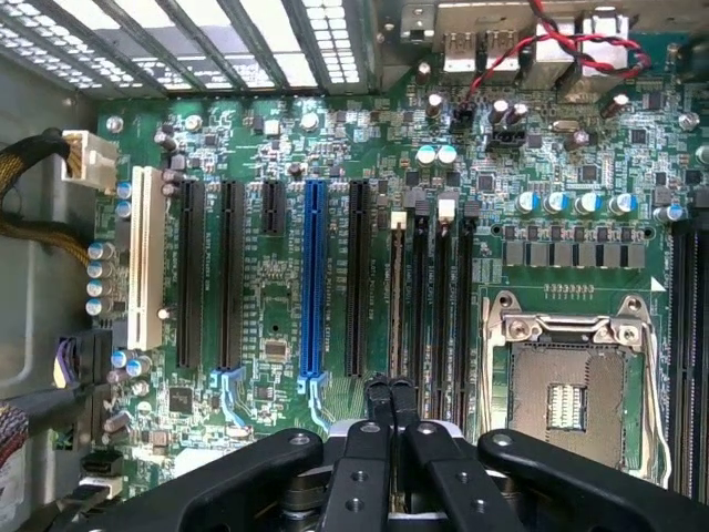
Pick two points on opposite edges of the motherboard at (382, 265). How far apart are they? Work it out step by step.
Real span: about 26.9 cm
Edges: (95, 271), (673, 259)
Apparent span = sqrt((673 - 95)^2 + (271 - 259)^2) = 578 px
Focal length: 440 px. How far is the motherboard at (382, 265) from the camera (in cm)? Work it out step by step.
Distance from the camera = focal length * real span / apparent span = 440 * 26.9 / 578 = 20.5 cm
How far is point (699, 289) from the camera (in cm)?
18.8
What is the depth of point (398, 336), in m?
0.201
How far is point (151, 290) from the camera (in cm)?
20.5
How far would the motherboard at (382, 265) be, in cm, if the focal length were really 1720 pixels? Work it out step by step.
Distance from the camera = focal length * real span / apparent span = 1720 * 26.9 / 578 = 80.0 cm
